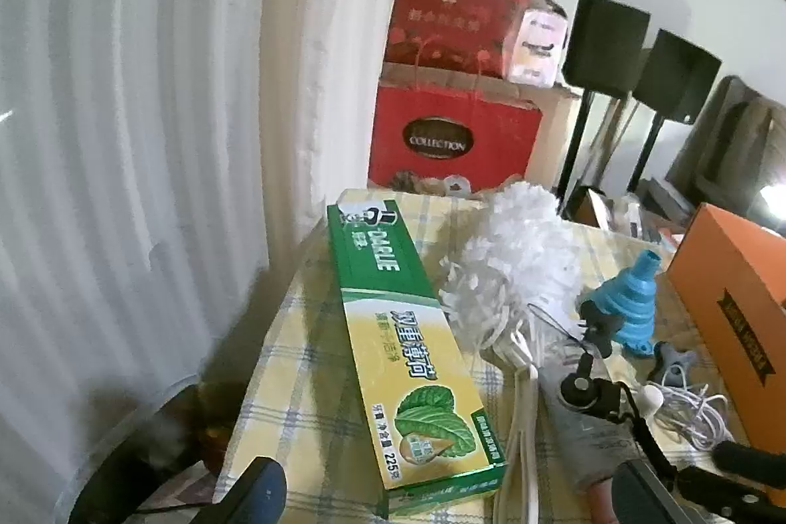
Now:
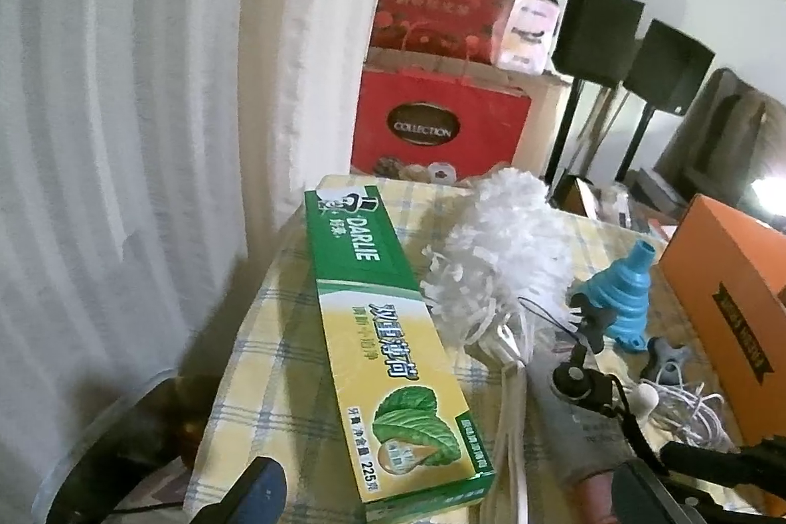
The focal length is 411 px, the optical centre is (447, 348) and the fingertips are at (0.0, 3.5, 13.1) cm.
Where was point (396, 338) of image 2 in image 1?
[416, 342]
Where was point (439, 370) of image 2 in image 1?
[456, 373]
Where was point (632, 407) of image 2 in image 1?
[639, 408]
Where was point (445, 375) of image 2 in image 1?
[462, 377]
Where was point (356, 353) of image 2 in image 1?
[379, 356]
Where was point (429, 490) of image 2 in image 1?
[446, 479]
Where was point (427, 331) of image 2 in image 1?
[445, 336]
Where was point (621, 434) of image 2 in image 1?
[629, 437]
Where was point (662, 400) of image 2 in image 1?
[667, 401]
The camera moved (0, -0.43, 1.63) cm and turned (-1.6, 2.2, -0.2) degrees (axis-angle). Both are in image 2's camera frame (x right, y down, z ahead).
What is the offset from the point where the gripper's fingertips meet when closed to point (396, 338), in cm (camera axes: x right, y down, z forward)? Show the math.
In image 1: (416, 342)
Lens distortion: small
Corrected for the turn = (416, 342) rotated by (1.6, -2.2, 0.2) degrees = (400, 330)
Parallax in y = 330 - 338 = -8 px, too small to triangulate
Depth: about 19.5 cm
Right of the camera = (x - centre x) * depth / focal length = (396 - 447) * 19.5 / 411 = -2.4 cm
Down from the camera = (y - centre y) * depth / focal length = (338 - 348) * 19.5 / 411 = -0.5 cm
From the fingertips = (right, down, depth) - fingertips = (-2.4, -0.5, 19.5) - (0.0, 3.5, 13.1) = (-2.4, -4.0, 6.4) cm
Would closing now pinch that exact spot? no
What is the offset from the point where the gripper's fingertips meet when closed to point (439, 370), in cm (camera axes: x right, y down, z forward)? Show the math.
In image 1: (456, 373)
Lens distortion: small
Corrected for the turn = (456, 373) rotated by (1.6, -2.2, 0.2) degrees = (440, 361)
Parallax in y = 361 - 370 = -9 px, too small to triangulate
Depth: about 18.8 cm
Right of the camera = (x - centre x) * depth / focal length = (439 - 447) * 18.8 / 411 = -0.4 cm
Down from the camera = (y - centre y) * depth / focal length = (370 - 348) * 18.8 / 411 = 1.0 cm
From the fingertips = (right, down, depth) - fingertips = (-0.4, 1.0, 18.8) - (0.0, 3.5, 13.1) = (-0.4, -2.5, 5.7) cm
Would closing now pinch that exact spot? no
